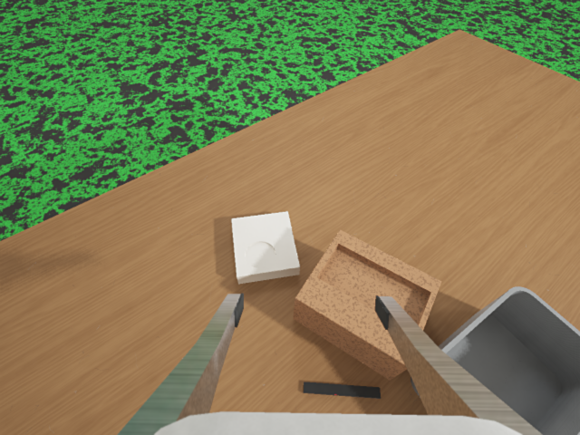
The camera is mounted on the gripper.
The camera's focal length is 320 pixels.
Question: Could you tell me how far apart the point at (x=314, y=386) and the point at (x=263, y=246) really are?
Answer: ~15.7 centimeters

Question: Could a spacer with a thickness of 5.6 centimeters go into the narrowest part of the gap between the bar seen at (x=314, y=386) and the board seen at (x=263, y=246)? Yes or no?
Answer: Yes

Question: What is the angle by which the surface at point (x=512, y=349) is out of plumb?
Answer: ~90°

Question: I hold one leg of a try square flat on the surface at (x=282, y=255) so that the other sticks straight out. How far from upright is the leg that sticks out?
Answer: ~0°

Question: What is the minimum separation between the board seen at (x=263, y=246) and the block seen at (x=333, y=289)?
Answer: ~2.2 centimeters

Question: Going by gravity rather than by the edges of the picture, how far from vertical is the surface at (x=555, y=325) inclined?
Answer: ~0°

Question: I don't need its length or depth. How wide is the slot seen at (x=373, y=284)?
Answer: ~4.6 centimeters

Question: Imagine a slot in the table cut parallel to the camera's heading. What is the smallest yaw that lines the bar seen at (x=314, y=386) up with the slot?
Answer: ~88°

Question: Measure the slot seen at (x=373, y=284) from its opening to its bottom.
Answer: ~1.0 centimeters

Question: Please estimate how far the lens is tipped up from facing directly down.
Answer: ~36°

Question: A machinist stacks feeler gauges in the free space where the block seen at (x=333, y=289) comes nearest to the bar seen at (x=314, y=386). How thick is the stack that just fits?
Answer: ~1.2 centimeters

